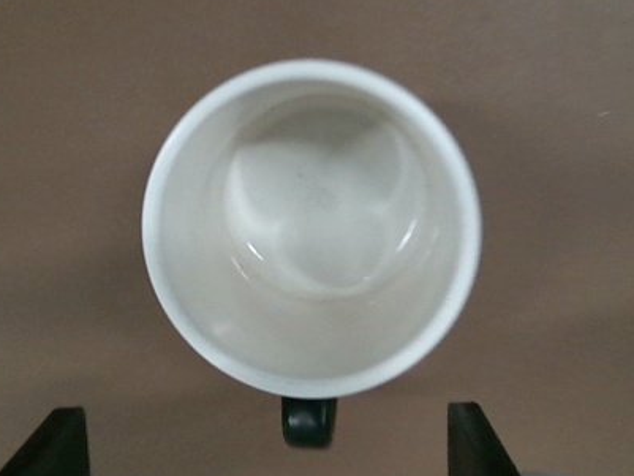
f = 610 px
distance camera point (585, 261)
A) 158 mm
B) 246 mm
B) 246 mm
Tell me the distance from the viewpoint to point (294, 301).
A) 416 mm
B) 246 mm
B) 246 mm
What depth would a depth sensor at the camera report for point (471, 166)?
A) 523 mm
B) 243 mm
C) 1126 mm
B) 243 mm
Point (274, 239) is less than 100 mm from camera, true?
A) No
B) Yes
A) No
Point (203, 78): more than 500 mm from the lens or not?
A) No
B) Yes
A) No
Distance, point (585, 261) to point (471, 166)?
A) 59 mm
B) 29 mm
A) 59 mm
